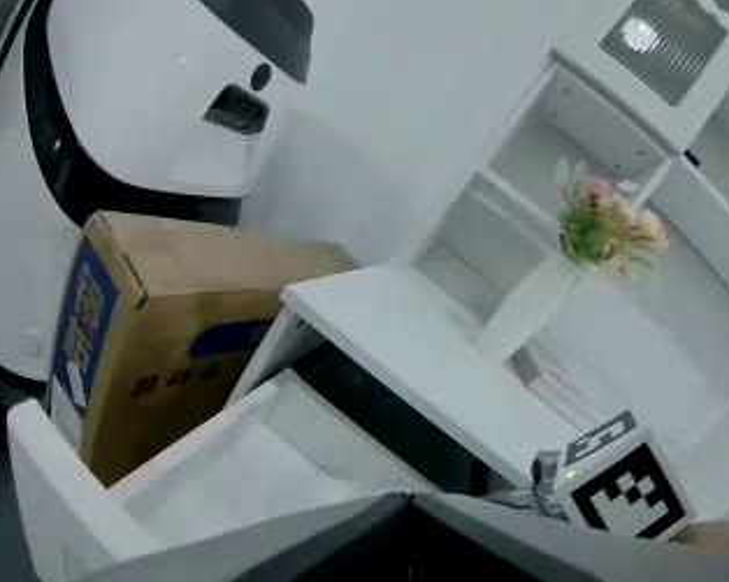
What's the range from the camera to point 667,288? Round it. roughly 73 centimeters
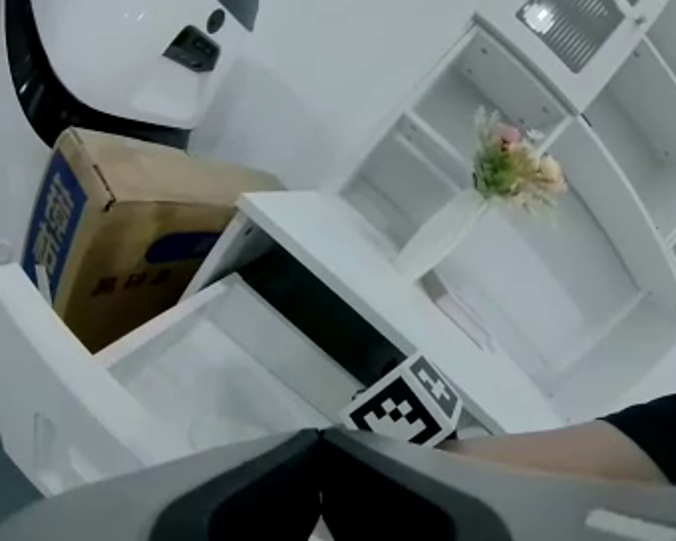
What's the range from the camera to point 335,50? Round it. roughly 83 centimeters
